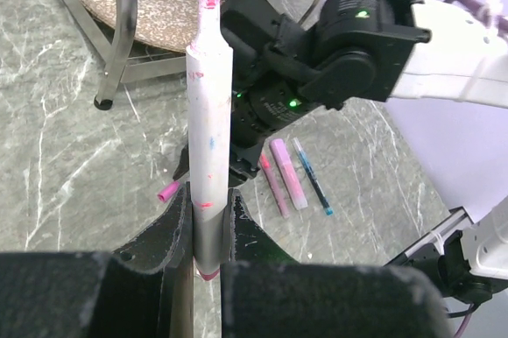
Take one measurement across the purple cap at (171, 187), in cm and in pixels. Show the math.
True size ~ 3.3 cm
Endpoints: (160, 199), (178, 181)
Apparent size = sqrt((178 - 160)**2 + (199 - 181)**2) = 25 px
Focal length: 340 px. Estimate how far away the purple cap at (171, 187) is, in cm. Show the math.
Depth = focal length * true size / apparent size = 340 * 3.3 / 25 = 44.9 cm
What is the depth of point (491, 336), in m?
0.611
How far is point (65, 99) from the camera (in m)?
0.430
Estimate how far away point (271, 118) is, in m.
0.319
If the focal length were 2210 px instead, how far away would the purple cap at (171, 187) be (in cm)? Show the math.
Depth = focal length * true size / apparent size = 2210 * 3.3 / 25 = 291.7 cm
